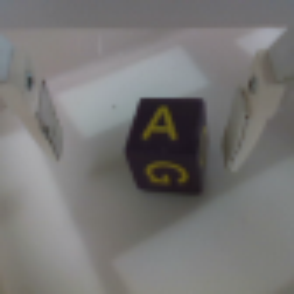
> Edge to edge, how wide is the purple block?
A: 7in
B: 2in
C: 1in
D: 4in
C
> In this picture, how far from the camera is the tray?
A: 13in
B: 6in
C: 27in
B
